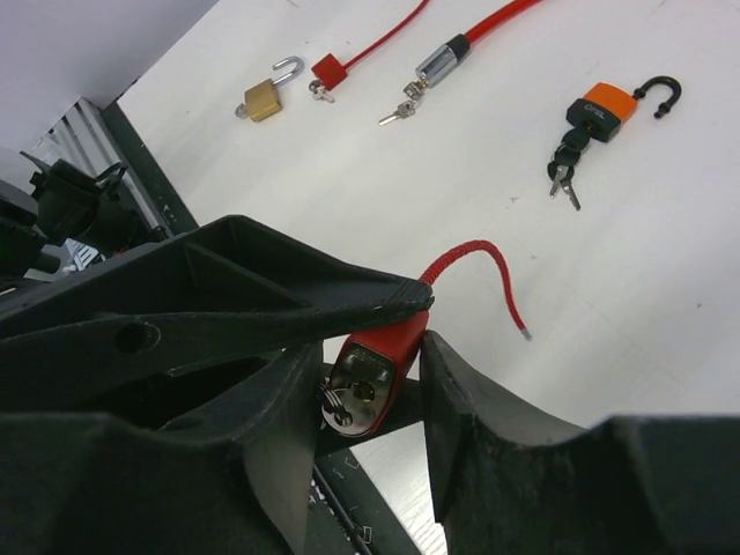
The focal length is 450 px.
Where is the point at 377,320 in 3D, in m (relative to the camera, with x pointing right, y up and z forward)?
(0.001, -0.011, 0.127)

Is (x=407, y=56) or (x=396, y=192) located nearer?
(x=396, y=192)

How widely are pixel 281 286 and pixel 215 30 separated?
2.174 feet

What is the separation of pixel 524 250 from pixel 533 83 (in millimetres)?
180

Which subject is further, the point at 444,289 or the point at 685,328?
the point at 444,289

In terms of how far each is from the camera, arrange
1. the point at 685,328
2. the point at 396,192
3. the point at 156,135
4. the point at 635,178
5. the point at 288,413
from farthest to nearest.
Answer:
the point at 156,135 > the point at 396,192 > the point at 635,178 > the point at 685,328 > the point at 288,413

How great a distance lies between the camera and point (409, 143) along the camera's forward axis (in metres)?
0.48

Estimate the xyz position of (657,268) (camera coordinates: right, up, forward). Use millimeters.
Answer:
(230, 11, 365)

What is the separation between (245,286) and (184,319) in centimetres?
2.9

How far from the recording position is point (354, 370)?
4.90 inches

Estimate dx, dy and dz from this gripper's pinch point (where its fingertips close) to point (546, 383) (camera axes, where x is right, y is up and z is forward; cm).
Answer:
(14.1, -6.4, 21.8)

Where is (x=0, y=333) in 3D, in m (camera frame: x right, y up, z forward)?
(-0.081, -0.011, 0.097)

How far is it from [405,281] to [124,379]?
8.0 cm

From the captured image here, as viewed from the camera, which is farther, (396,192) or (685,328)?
(396,192)

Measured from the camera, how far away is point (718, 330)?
0.34 m

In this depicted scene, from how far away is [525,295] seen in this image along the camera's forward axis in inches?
15.50

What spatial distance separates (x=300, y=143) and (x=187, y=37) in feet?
1.04

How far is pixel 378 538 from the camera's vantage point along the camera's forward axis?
39.1cm

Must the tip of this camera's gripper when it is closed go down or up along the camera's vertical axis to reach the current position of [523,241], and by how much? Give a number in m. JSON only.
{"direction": "up", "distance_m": 0.056}

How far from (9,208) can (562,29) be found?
0.50 m

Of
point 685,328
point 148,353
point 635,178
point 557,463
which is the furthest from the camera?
point 635,178

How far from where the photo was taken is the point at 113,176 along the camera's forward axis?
0.60 metres

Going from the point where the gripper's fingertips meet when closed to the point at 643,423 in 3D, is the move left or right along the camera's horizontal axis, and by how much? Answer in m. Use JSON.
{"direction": "right", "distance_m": 0.021}

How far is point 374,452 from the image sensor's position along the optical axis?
39.8 cm

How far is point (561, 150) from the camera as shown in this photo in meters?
0.40

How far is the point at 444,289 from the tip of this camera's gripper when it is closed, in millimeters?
279

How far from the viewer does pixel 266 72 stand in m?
0.59
